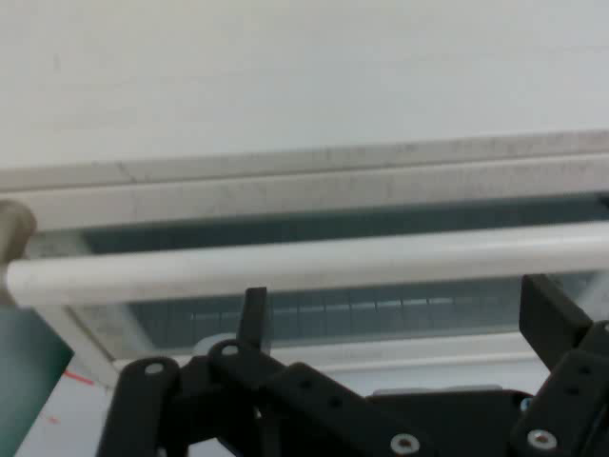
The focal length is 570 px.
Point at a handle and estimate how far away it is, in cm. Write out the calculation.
Position in the image: (91, 280)
Edges: (306, 242), (309, 288)
Size in the image = √((309 − 306)² + (288 − 242)²) = 46 px
Actual size ≈ 2.1 cm
Depth = focal length × actual size ÷ size in the image = 570 × 2.1 ÷ 46 = 26.0 cm
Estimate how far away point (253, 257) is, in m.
0.25
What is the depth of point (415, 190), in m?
0.27
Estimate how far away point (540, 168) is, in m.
0.26
